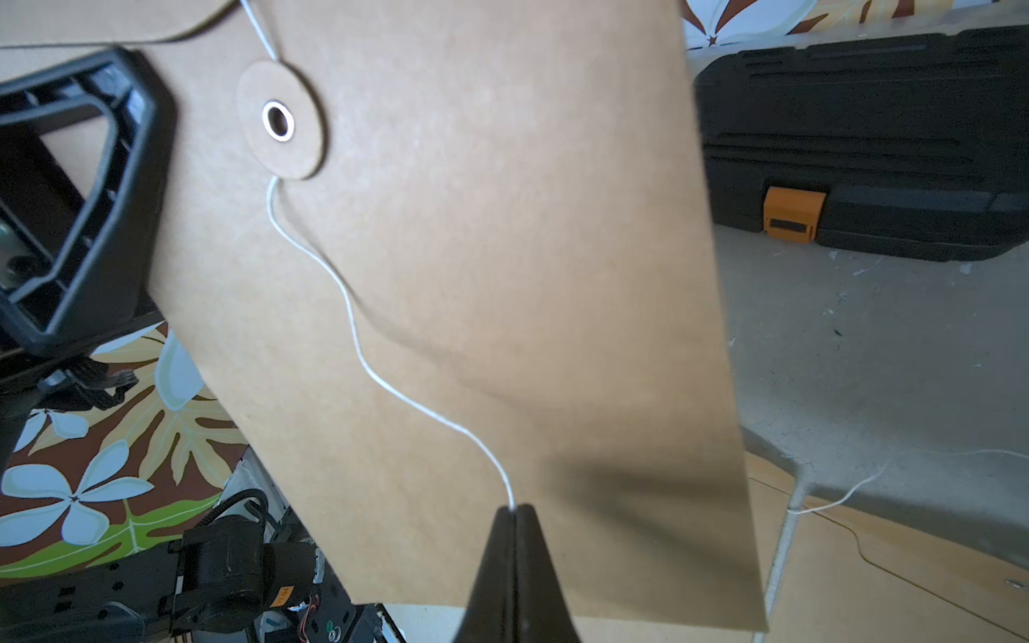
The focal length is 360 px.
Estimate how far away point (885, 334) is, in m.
0.265
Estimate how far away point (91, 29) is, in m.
0.087
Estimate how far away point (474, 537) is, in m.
0.129
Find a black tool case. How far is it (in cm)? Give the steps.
Pixel: (891, 124)
Endpoints: (860, 39), (879, 253)
Apparent span = √((879 - 860)² + (253 - 39)²) = 215 px
Physical span ≈ 16.1 cm
Distance from the camera = focal length · physical span / apparent span = 360 · 16.1 / 215 = 27.0 cm
